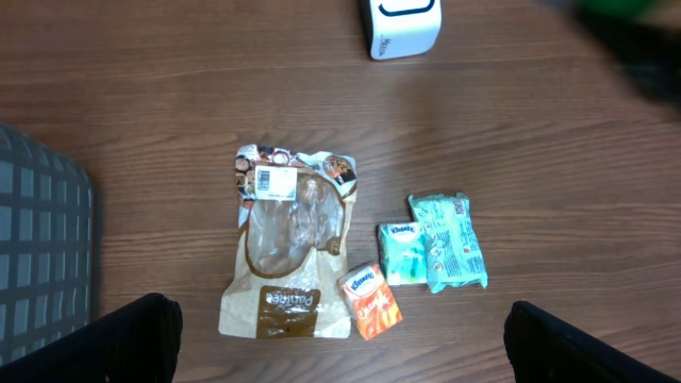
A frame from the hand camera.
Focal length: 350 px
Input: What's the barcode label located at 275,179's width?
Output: That'd be about 47 millimetres.
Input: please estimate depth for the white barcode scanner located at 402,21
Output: It's 420 millimetres away.
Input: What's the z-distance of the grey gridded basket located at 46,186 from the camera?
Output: Looks like 309 millimetres.
